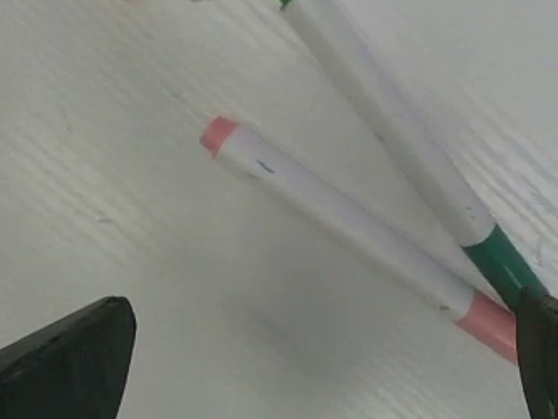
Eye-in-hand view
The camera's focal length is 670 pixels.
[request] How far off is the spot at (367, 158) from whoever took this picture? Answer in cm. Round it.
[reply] 20
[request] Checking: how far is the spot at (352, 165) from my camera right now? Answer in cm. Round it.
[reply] 20
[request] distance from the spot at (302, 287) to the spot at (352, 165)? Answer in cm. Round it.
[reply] 4
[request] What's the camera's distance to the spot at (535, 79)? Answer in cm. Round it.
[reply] 19
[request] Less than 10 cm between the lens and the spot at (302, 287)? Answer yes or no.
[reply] No.
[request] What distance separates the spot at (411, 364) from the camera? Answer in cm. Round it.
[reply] 21
